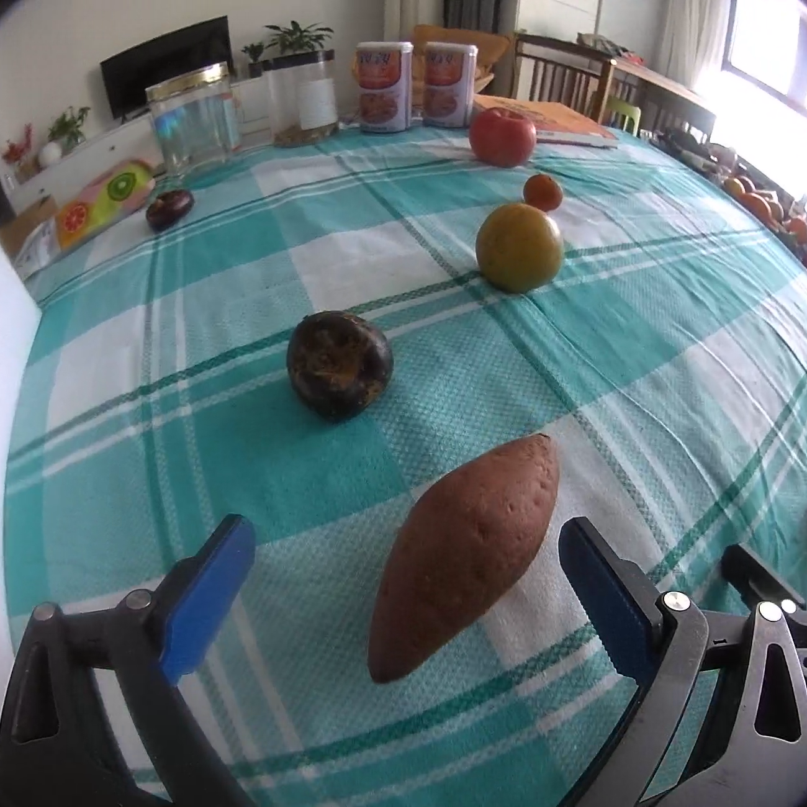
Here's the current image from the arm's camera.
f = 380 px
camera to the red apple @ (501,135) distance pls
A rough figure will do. The camera's distance to the red apple @ (501,135) comes out to 280 mm.
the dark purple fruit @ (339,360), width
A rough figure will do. The span of the dark purple fruit @ (339,360) from edge to edge is 43 mm.
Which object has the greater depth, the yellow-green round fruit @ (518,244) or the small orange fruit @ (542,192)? Of the yellow-green round fruit @ (518,244) and the small orange fruit @ (542,192), the one sitting further away is the small orange fruit.
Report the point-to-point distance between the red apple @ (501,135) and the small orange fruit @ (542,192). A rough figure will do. The distance from the red apple @ (501,135) to the small orange fruit @ (542,192) is 91 mm.
